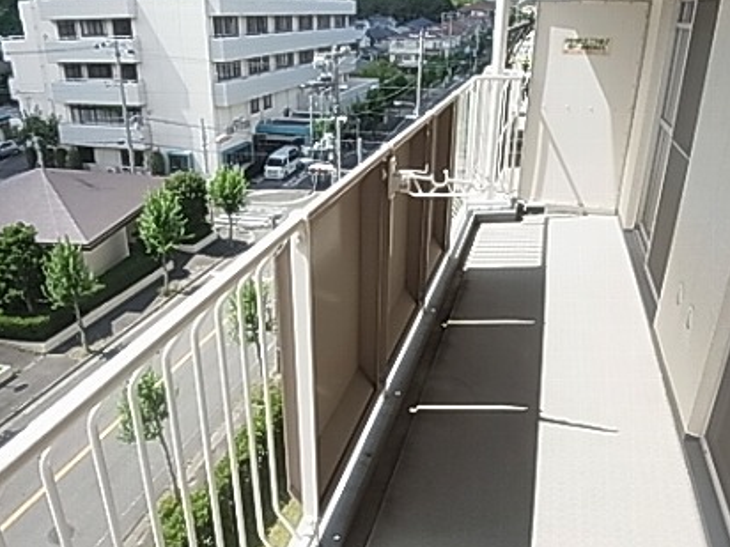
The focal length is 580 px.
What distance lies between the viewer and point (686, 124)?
3257 mm

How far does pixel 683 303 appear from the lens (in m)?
2.56

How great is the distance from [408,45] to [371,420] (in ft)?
71.6

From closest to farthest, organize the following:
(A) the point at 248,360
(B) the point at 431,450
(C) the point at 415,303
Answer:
(A) the point at 248,360
(B) the point at 431,450
(C) the point at 415,303

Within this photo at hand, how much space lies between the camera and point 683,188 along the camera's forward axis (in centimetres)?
299

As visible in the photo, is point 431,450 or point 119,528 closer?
point 119,528

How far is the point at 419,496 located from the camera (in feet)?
6.35

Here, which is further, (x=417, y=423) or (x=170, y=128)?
(x=170, y=128)

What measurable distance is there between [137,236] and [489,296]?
13.5m

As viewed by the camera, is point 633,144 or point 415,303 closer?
point 415,303

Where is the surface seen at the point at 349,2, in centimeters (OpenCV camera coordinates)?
(-81, -1384, 2903)

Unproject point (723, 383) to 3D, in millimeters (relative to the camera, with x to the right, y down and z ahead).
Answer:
(1195, 364, 2078)

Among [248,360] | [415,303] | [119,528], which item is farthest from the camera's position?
[415,303]

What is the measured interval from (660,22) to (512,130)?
1.22m

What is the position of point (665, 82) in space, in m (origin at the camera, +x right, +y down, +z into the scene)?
(1.95, -1.26, 3.92)

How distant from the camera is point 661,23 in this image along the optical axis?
393cm

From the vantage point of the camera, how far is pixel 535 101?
4.70 metres

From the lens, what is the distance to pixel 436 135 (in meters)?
2.79

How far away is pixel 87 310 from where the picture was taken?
12.3 meters

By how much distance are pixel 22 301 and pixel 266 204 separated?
7228 mm

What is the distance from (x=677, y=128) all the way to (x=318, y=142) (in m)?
16.0

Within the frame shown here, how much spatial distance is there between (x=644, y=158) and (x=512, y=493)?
10.0 ft

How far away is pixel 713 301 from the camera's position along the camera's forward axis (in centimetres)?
220
